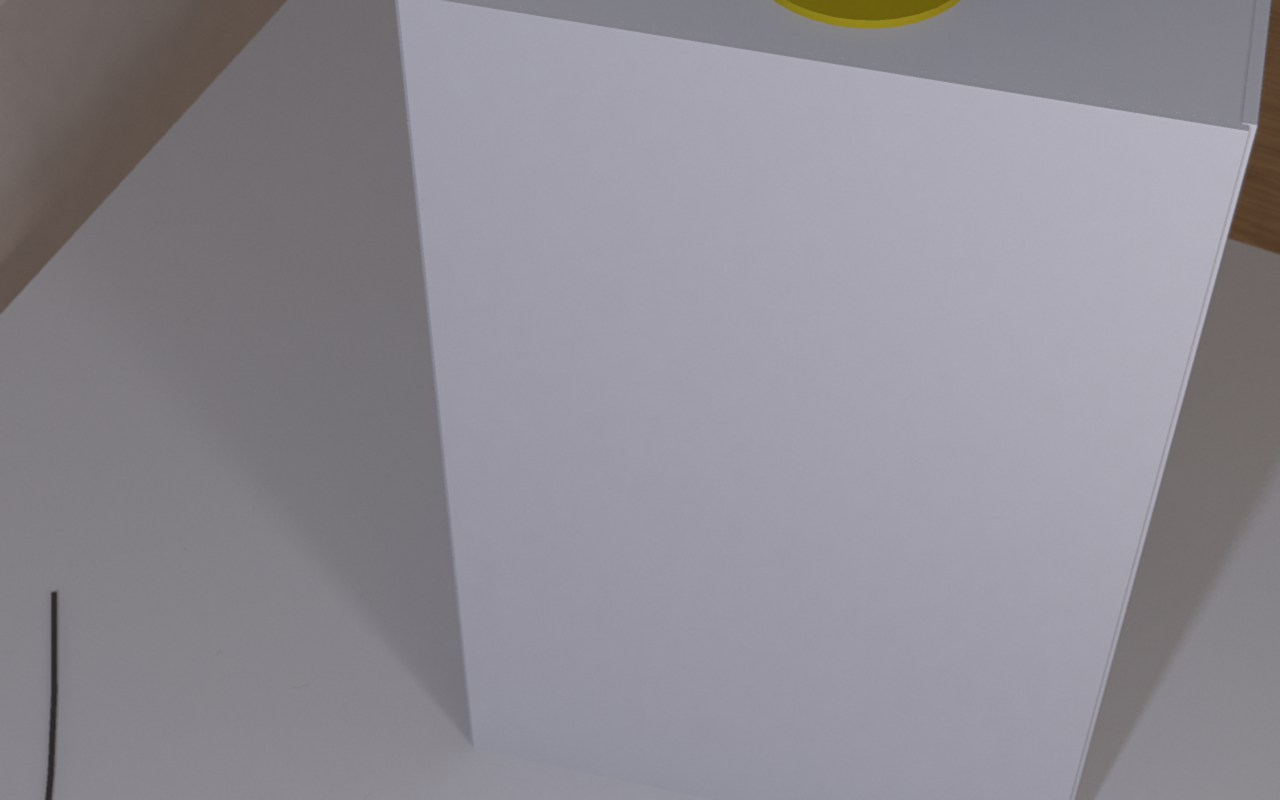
> Which of the surface at <142, 10> or the surface at <726, 583> is the shorter distance from the camera? Return JSON.
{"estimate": "surface at <726, 583>"}
> Could you work out the distance between the surface at <935, 245> and the surface at <142, 10>? Give it in centimeters. Return JSON.
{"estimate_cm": 90.9}
> How far off is the surface at <1156, 473> from whoever took this picture? Give it in centimeters. Return JSON.
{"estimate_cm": 99.0}
> Could you check which is nearer to the camera, the surface at <725, 759> or the surface at <935, 245>? Return JSON.
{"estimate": "surface at <935, 245>"}
> Measure how far the surface at <861, 780> and the surface at <725, 759> are from each other. Give it in centimeters. Return JSON.
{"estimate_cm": 7.5}
